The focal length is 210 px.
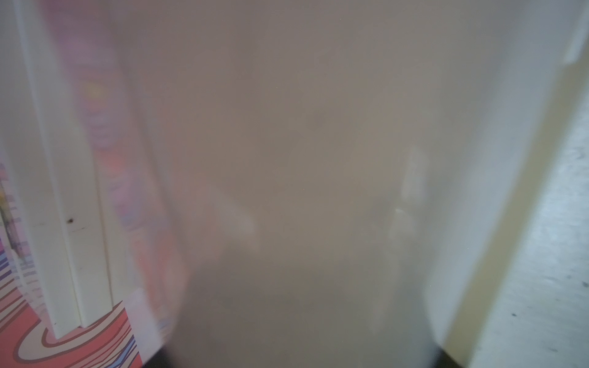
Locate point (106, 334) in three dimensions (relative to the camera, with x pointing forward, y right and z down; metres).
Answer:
(0.348, -0.320, 0.245)

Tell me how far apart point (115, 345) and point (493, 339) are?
52.8 cm

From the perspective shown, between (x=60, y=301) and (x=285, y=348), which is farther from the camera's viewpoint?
(x=60, y=301)

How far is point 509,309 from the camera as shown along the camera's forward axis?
0.108 meters

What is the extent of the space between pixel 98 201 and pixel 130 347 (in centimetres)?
39.9

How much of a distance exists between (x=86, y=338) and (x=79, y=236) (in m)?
0.322

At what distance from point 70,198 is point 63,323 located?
0.104 meters

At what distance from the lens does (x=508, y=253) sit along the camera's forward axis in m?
0.102

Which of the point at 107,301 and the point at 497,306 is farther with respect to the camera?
the point at 107,301

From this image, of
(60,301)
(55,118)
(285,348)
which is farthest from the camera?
(60,301)

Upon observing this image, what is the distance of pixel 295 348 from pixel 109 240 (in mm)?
174

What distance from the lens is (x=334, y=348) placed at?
0.167 m

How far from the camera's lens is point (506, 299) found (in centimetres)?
10.7

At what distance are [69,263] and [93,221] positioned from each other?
0.107ft

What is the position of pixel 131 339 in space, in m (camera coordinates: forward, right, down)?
(0.381, -0.306, 0.276)

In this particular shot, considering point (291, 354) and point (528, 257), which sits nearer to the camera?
point (528, 257)

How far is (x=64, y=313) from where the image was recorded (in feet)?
0.520

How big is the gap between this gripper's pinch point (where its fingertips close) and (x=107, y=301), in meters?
0.193

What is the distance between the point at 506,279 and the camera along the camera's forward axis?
105 mm

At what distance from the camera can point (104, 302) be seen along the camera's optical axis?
18.0 cm

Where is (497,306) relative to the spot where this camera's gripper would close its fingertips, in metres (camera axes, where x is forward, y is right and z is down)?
(0.015, 0.108, 0.013)

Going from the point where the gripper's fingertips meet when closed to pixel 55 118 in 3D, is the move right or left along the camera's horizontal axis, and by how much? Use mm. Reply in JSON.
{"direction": "left", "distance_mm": 149}

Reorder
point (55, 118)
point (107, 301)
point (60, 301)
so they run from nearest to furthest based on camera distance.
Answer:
point (55, 118) < point (60, 301) < point (107, 301)

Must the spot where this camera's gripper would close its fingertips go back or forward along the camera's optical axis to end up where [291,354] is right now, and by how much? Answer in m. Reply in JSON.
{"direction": "forward", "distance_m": 0.082}

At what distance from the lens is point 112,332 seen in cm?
35.4

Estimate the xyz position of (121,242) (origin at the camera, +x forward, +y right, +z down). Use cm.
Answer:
(17.2, -14.6, 4.8)

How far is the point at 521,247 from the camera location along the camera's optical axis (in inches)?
3.90
